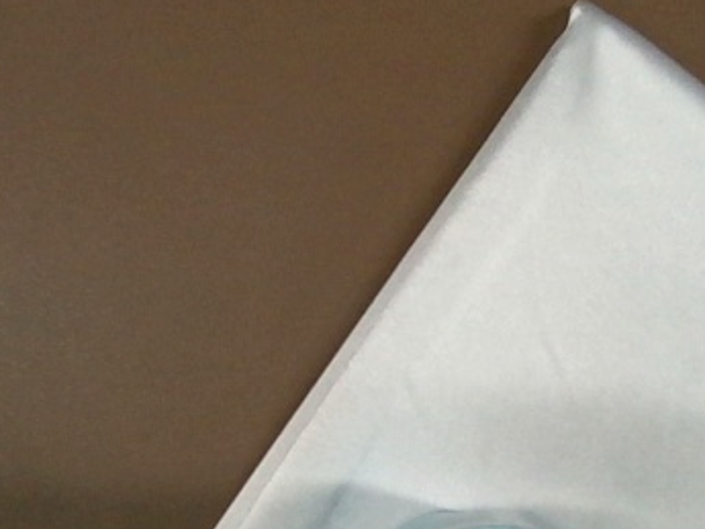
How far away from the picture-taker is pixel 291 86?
303mm

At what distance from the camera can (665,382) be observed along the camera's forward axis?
29.2 centimetres

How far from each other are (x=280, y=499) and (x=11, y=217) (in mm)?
137

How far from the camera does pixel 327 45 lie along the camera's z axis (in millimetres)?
306

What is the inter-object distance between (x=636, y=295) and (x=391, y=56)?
0.424ft

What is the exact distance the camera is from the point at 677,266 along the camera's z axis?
0.298 m

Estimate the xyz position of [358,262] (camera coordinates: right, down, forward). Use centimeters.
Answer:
(0.3, 0.0, 29.5)

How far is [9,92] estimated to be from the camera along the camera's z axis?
0.297 meters

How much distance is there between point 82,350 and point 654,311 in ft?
0.693

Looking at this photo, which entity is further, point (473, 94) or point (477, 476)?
point (473, 94)

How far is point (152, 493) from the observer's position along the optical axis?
279 millimetres

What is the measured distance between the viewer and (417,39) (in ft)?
1.012

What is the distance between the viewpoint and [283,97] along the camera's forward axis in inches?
11.90

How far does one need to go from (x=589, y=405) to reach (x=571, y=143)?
0.099 metres

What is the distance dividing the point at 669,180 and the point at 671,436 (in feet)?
0.324

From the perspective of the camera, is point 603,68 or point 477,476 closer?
point 477,476

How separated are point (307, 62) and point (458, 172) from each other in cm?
6.9

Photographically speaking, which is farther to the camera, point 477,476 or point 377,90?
point 377,90

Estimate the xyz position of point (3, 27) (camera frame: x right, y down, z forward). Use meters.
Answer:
(-0.122, -0.082, 0.300)

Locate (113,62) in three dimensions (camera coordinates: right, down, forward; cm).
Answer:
(-8.4, -7.1, 30.1)

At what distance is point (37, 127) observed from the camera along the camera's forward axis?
296 millimetres
